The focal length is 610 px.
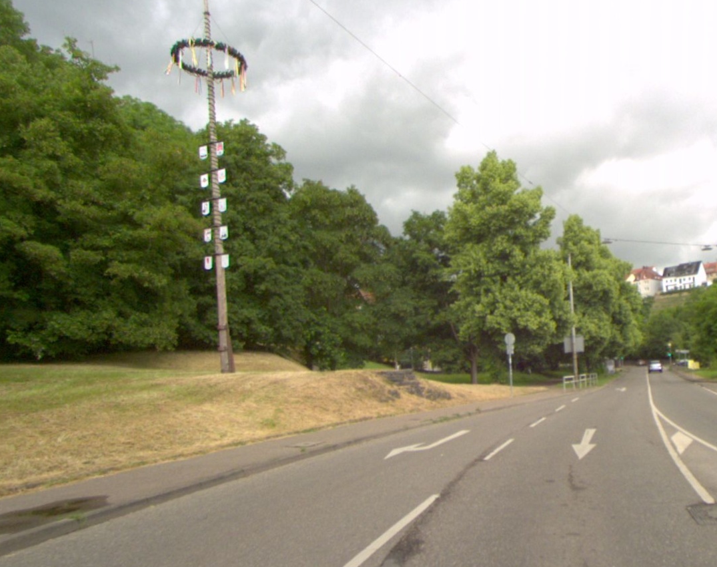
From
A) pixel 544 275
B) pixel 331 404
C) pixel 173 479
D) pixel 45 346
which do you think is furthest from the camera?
pixel 544 275

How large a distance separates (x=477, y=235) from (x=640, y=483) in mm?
32561

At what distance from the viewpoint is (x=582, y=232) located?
53326 mm

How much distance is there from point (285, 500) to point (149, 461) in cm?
412

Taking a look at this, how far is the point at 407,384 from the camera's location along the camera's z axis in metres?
23.4

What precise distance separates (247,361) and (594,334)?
27.9 metres

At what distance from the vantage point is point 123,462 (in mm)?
11401

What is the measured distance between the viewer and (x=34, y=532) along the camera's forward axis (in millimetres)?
7127

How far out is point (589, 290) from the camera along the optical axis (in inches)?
1944

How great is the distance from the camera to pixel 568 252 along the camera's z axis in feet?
173

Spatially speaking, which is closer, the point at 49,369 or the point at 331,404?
the point at 331,404

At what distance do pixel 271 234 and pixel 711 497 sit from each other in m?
38.6

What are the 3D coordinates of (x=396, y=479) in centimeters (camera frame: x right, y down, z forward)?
(64, 303, 932)

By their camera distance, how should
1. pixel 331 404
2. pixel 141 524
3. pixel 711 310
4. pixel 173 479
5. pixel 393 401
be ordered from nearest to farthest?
pixel 141 524 < pixel 173 479 < pixel 331 404 < pixel 393 401 < pixel 711 310

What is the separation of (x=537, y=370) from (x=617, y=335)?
1789 centimetres

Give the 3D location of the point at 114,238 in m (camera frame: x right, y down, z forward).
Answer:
(-10.71, -1.82, 32.87)

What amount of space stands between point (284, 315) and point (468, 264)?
12749 mm

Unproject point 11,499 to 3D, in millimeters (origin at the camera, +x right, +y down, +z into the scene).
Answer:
(-4335, 2875, 8946)

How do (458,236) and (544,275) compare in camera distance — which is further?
(458,236)

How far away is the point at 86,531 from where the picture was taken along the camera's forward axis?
23.0ft

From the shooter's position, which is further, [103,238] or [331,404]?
[103,238]

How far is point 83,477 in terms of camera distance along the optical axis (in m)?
10.2

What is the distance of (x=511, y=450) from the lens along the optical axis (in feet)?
38.2
